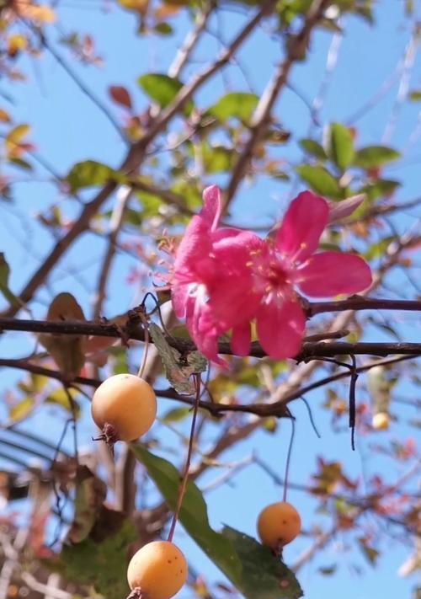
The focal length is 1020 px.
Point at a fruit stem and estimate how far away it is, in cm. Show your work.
Location: (188, 458)
Opposite edges: (171, 541), (199, 376)
Size in pixels = √((199 - 171)² + (541 - 376)²) = 167 px
Physical size ≈ 3.4 cm
Distance from the camera = focal length · physical size / size in pixels = 1020 · 3.4 / 167 = 20.8 cm
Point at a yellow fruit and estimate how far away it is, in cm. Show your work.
Location: (124, 408)
Opposite edges: (110, 442), (135, 377)
Size in pixels = √((135 - 110)² + (442 - 377)²) = 70 px
Physical size ≈ 1.3 cm
Distance from the camera = focal length · physical size / size in pixels = 1020 · 1.3 / 70 = 18.9 cm
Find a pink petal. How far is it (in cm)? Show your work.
Location: (333, 275)
Opposite edges: (295, 278), (370, 271)
Size in pixels = √((370 - 295)² + (278 - 271)²) = 75 px
Physical size ≈ 1.5 cm
Distance from the camera = focal length · physical size / size in pixels = 1020 · 1.5 / 75 = 20.4 cm
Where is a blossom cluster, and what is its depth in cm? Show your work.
Location: (258, 278)
Opposite edges: (172, 300), (359, 256)
Size in pixels = √((359 - 172)² + (300 - 256)²) = 192 px
Physical size ≈ 3.9 cm
Distance from the camera = focal length · physical size / size in pixels = 1020 · 3.9 / 192 = 20.7 cm
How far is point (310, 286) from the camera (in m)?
0.211
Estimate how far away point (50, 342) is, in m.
0.263
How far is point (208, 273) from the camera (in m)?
0.208
